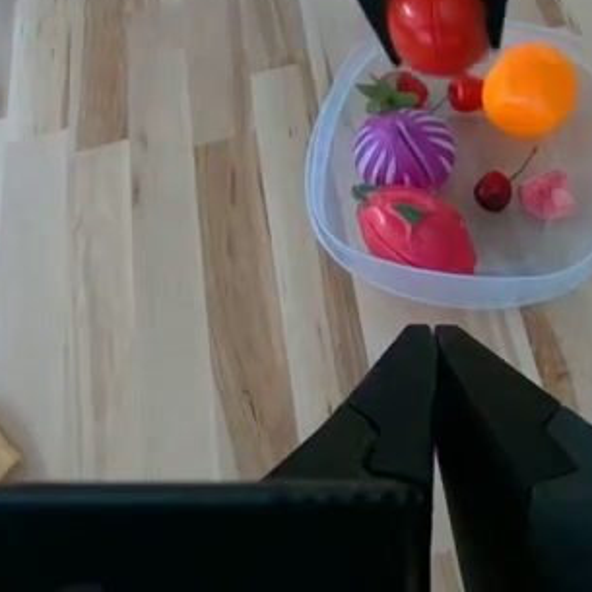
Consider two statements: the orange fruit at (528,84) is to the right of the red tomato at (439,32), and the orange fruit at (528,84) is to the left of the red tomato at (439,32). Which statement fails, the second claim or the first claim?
the second claim

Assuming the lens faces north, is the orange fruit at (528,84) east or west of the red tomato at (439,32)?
east

